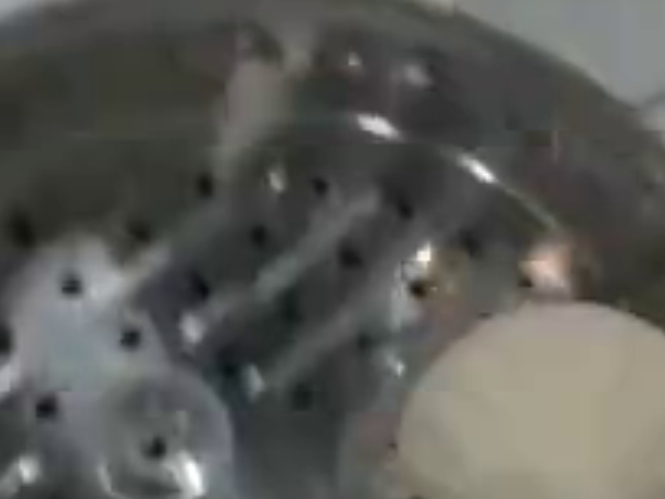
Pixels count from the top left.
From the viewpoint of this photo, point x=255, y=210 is 336 mm away.
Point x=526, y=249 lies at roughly 326 mm from the camera.
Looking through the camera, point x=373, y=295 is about 331 mm away.
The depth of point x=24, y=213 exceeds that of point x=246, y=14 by 52 mm.
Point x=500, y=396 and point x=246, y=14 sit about 121 mm from each other.
